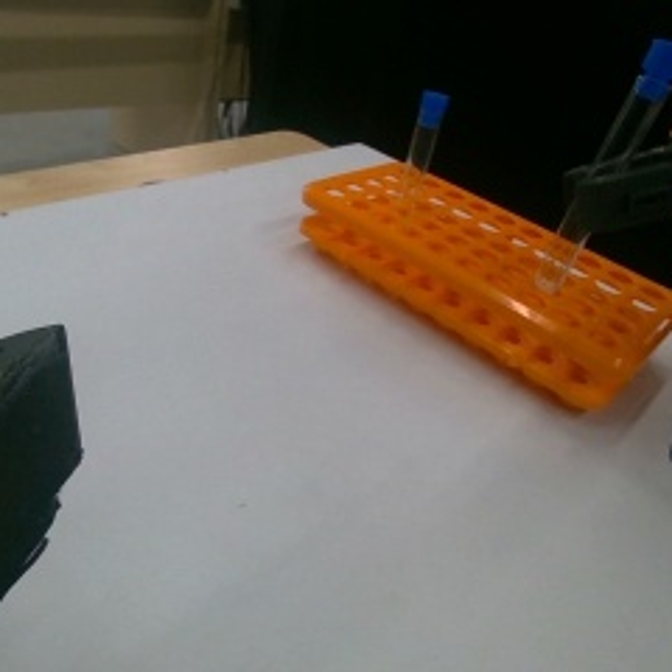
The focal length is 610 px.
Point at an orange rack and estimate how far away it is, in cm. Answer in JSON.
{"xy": [449, 253], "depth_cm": 38.2}
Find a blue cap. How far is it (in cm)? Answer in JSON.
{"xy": [432, 110], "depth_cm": 38.7}
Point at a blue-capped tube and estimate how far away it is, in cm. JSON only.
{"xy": [667, 60], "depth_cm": 24.9}
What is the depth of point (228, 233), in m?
0.452
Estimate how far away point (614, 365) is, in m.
0.318
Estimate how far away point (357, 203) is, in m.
0.427
